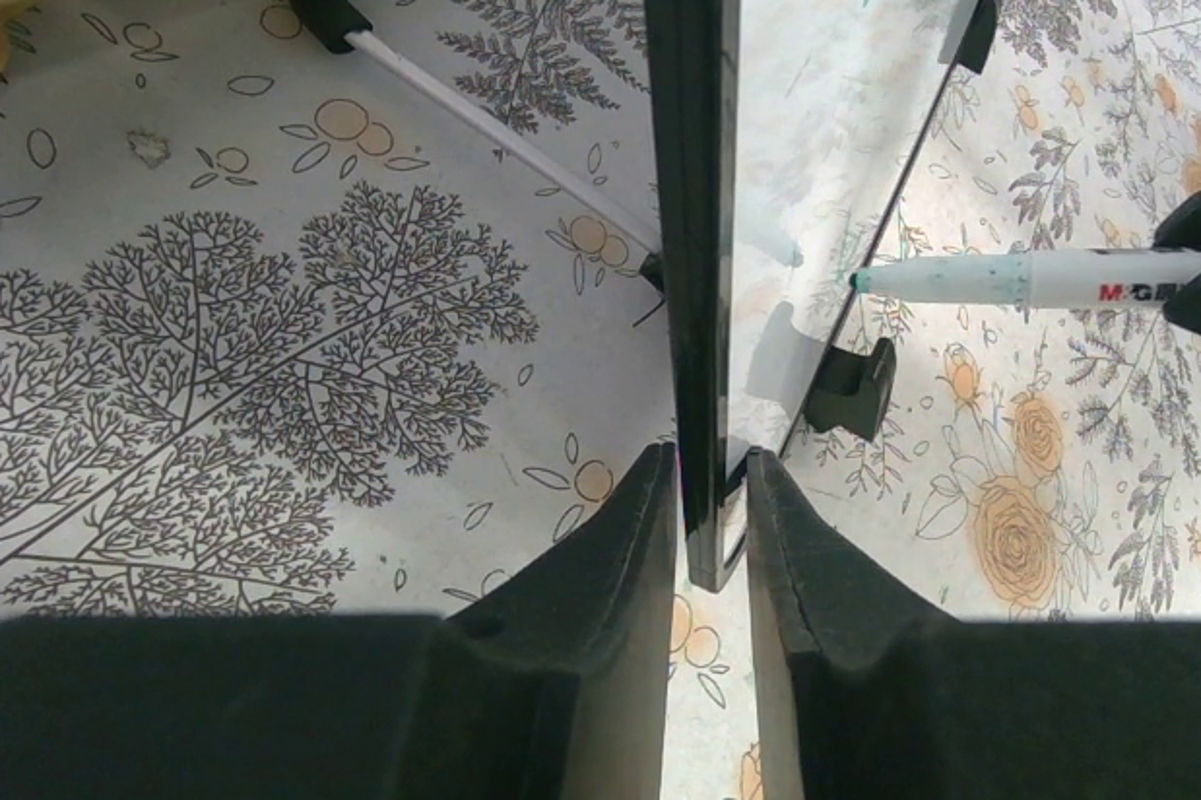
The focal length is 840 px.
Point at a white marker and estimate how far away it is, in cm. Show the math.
Pixel: (1056, 276)
Edge pixels: (852, 279), (1190, 279)
Span in the image = 1190 - 852 = 338 px
Actual span ≈ 5.5 cm
Distance from the camera = focal length × actual span / span in the image = 840 × 5.5 / 338 = 13.7 cm
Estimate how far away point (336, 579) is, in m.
0.155
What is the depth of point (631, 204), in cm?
21.8
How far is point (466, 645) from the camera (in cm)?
3.6
